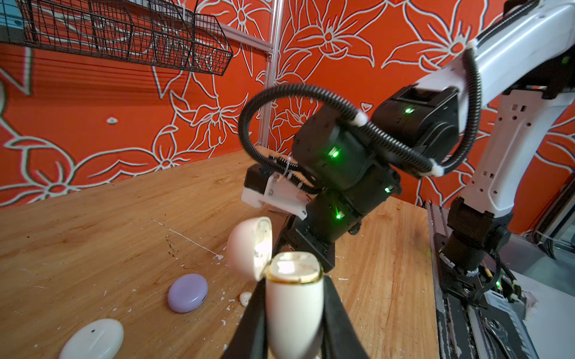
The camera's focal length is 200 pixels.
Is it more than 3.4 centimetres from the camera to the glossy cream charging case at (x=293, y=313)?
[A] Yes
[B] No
[A]
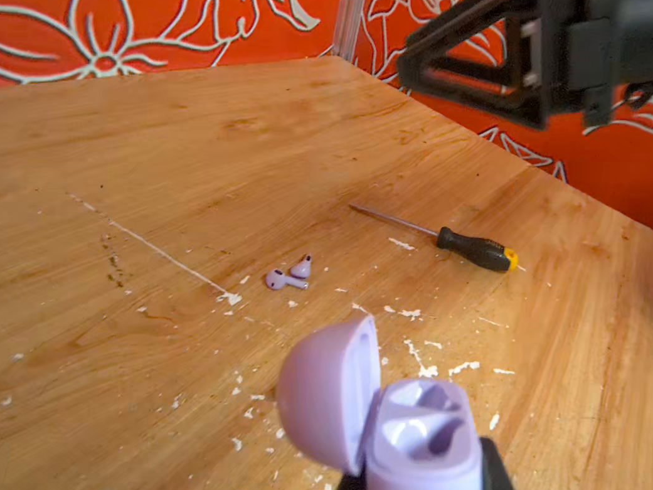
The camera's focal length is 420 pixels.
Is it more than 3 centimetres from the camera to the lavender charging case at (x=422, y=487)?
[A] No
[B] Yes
[B]
